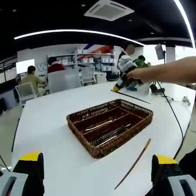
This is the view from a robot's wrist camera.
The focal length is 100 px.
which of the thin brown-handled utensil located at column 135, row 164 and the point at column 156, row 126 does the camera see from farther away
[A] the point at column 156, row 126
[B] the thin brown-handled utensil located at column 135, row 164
[A]
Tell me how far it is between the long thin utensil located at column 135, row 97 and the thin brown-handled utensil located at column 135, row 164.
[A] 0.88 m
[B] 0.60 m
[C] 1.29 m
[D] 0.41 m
[B]
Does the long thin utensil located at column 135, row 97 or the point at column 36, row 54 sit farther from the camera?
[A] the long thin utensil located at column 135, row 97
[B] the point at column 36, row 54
[B]
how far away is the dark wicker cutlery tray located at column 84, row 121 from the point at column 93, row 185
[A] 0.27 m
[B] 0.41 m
[A]
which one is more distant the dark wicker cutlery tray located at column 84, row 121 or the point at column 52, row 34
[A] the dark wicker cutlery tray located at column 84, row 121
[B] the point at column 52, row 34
[B]
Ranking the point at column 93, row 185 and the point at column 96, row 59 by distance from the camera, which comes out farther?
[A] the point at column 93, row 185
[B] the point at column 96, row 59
[B]
